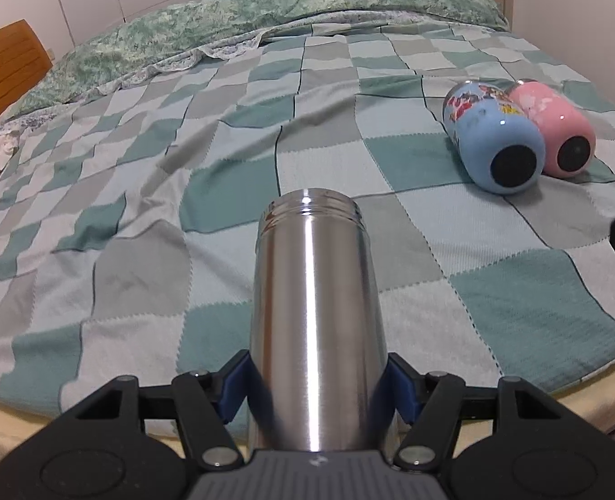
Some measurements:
Which of the blue cup at (491, 139) and the steel cup at (314, 317) is at the greater distance from the camera?
Answer:
The blue cup
Which of the checked green blanket at (141, 227) and the point at (194, 110) is at the greater distance from the camera?
Answer:
The point at (194, 110)
Which of the point at (276, 426) and the pink cup at (552, 125) is at the greater distance from the camera?
Answer:
The pink cup at (552, 125)
